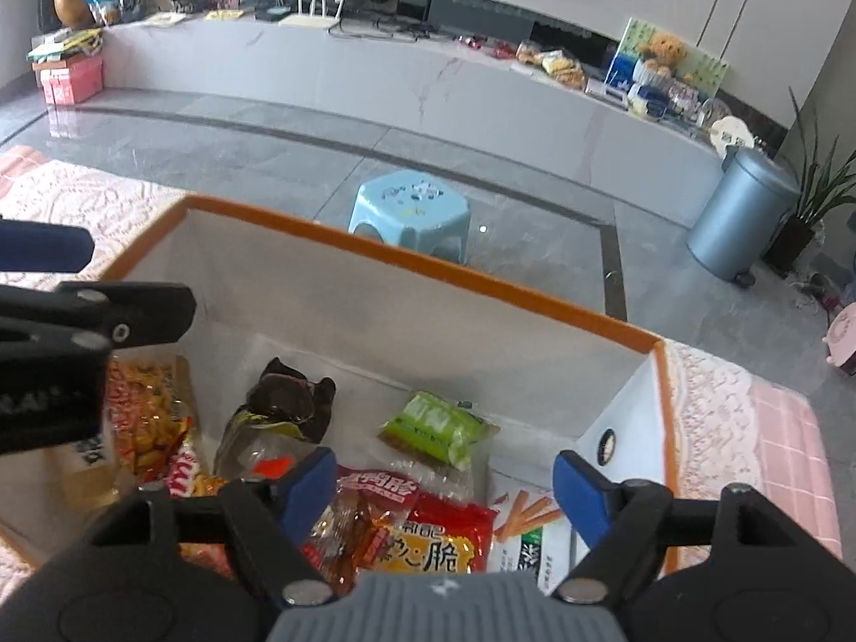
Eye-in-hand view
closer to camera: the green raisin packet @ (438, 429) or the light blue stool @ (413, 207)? the green raisin packet
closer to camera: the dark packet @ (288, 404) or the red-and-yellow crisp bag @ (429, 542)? the red-and-yellow crisp bag
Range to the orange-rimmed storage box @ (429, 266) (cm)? 24.3 cm
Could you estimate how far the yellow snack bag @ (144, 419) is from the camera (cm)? 21.4 cm
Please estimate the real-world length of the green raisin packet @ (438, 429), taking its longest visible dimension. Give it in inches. 1.9 in
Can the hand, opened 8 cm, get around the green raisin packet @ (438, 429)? yep
